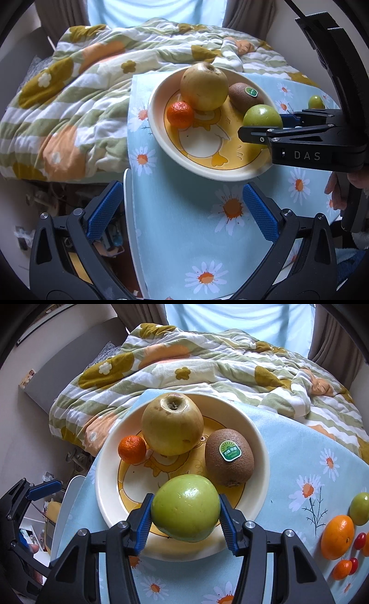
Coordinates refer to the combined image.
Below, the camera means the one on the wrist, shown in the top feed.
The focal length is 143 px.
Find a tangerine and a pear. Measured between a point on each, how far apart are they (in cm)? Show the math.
Tangerine: pixel (180, 114), depth ≈ 17.0 cm
Pear: pixel (204, 86), depth ≈ 16.9 cm
Difference across the image ≈ 4.7 cm
Depth difference = 17.0 - 16.9 = 0.1 cm
Distance = √(difference across the image² + depth difference²) = √(4.7² + 0.1²) = 4.7 cm
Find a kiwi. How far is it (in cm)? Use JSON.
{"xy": [245, 94], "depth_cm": 19.1}
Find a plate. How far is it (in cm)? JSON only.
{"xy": [156, 136], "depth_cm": 15.4}
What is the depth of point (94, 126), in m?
0.396
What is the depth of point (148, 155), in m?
0.180
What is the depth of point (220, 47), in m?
0.672
